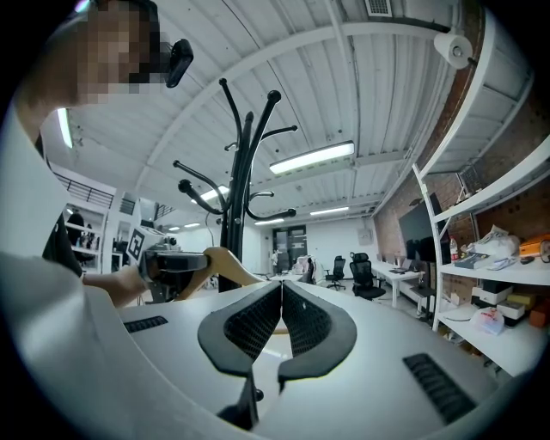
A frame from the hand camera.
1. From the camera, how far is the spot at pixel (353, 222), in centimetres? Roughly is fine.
Around 444 centimetres.
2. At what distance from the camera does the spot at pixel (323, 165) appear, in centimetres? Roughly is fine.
Roughly 235 centimetres from the viewpoint.
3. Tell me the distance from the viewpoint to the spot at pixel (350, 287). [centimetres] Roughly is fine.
372 centimetres from the camera.
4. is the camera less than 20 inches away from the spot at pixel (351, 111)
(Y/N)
N
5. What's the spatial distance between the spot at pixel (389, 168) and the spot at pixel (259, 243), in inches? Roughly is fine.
My estimate is 176 inches.
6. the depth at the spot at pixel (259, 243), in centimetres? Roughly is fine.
It's roughly 468 centimetres from the lens.
